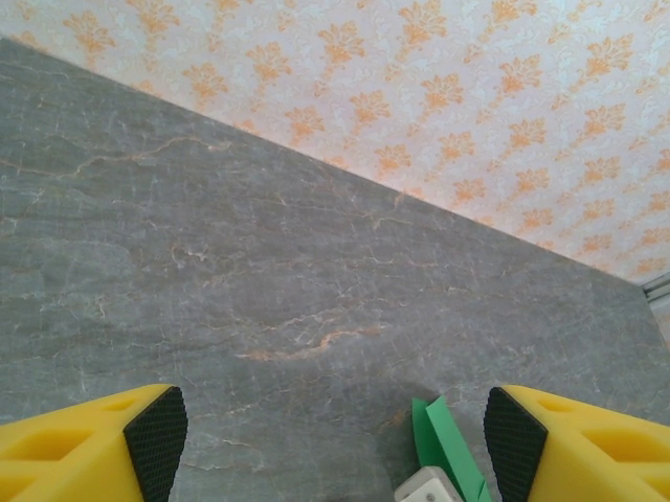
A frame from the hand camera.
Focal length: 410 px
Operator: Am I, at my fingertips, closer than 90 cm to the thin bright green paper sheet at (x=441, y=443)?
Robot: yes
